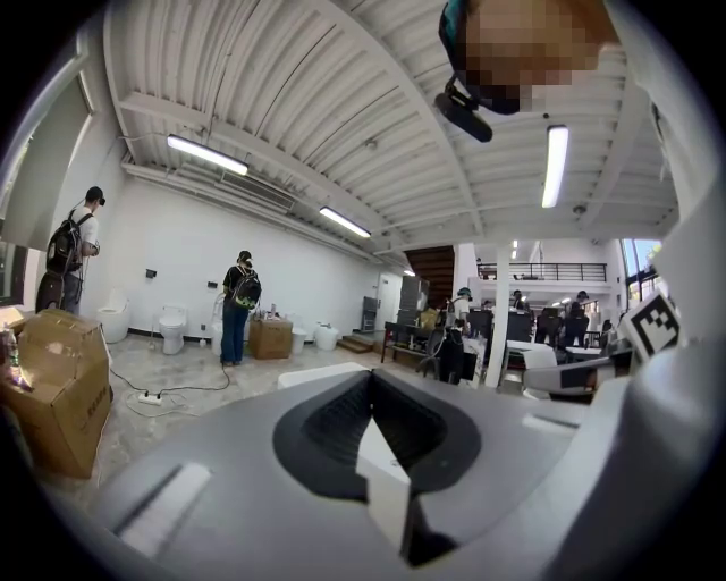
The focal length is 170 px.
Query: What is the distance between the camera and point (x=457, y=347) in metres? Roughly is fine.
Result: 2.1
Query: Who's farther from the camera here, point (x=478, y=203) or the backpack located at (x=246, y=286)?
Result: point (x=478, y=203)
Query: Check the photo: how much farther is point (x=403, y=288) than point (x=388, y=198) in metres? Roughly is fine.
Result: 1.4
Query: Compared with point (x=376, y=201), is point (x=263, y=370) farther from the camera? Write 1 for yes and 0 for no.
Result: 0
